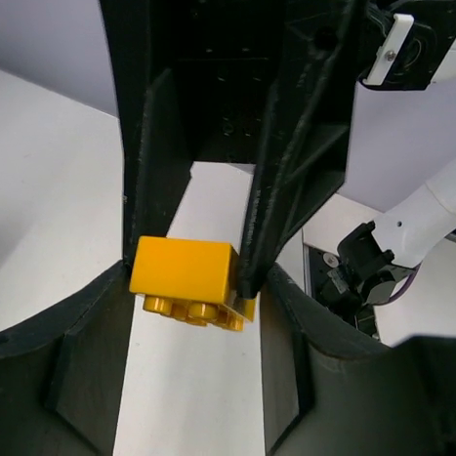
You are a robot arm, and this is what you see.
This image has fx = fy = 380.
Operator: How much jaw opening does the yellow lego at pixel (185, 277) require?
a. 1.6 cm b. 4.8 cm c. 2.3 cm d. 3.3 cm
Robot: d
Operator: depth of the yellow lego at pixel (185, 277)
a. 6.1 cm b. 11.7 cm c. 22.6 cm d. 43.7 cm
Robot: b
